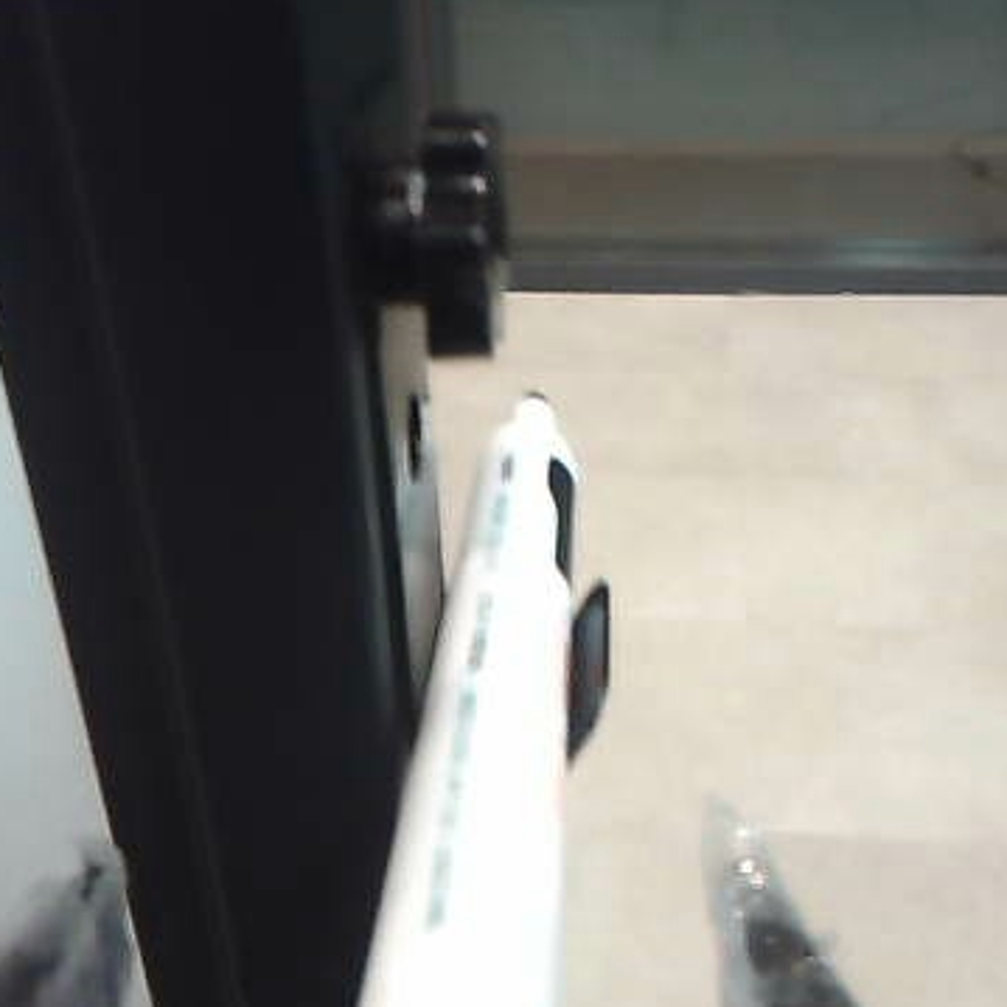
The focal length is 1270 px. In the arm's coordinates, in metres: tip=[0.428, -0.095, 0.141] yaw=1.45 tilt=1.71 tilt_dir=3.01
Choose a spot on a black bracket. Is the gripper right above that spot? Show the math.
Black bracket: pixel (441, 228)
Spot straight below the gripper: (421, 930)
Error right in the image ~ 0.003 m
Error up in the image ~ 0.029 m
Image right, in the arm's axes = (cos(yaw), sin(yaw)) = (cos(1.45), sin(1.45)) = (0.121, 0.993)
Image up, in the arm's axes = (-sin(yaw), cos(yaw)) = (-0.993, 0.121)
Move = error right * image right + error up * image up = 0.003 * (0.121, 0.993) + 0.029 * (-0.993, 0.121) = (-0.028, 0.006) m
Target = tip + move = (0.428, -0.095) + (-0.028, 0.006) = (0.400, -0.089) m
Length of the move = sqrt((-0.028)**2 + 0.006**2) = 0.029 m
Lined up (within 0.02 m)? 0.029 >= 0.02, so no
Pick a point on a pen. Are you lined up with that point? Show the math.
Pen: pixel (483, 758)
Spot straight below the gripper: (421, 930)
Error right in the image ~ 0.004 m
Error up in the image ~ 0.020 m
Image right, in the arm's axes = (cos(yaw), sin(yaw)) = (cos(1.45), sin(1.45)) = (0.121, 0.993)
Image up, in the arm's axes = (-sin(yaw), cos(yaw)) = (-0.993, 0.121)
Move = error right * image right + error up * image up = 0.004 * (0.121, 0.993) + 0.020 * (-0.993, 0.121) = (-0.019, 0.006) m
Target = tip + move = (0.428, -0.095) + (-0.019, 0.006) = (0.409, -0.089) m
Length of the move = sqrt((-0.019)**2 + 0.006**2) = 0.01992 m
Lined up (within 0.02 m)? 0.01992 < 0.02, so yes
